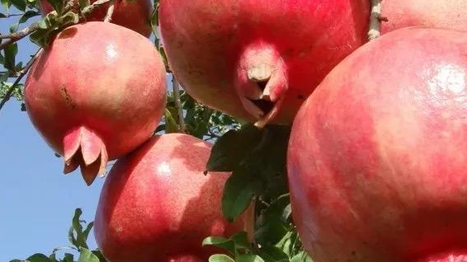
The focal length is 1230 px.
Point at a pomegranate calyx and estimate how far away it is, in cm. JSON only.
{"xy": [261, 81], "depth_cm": 49.9}
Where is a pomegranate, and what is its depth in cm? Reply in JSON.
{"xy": [431, 174], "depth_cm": 42.8}
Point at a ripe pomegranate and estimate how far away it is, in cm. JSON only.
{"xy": [261, 17], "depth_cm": 50.2}
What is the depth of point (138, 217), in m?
0.694
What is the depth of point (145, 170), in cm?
71.9
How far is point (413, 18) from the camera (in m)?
0.574
